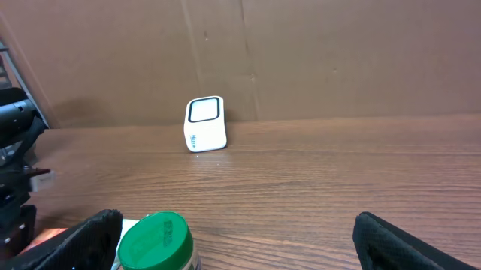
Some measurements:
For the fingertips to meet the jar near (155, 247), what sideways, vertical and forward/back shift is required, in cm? Approximately 7.5 cm to the left, 11.2 cm down and 8.4 cm forward.
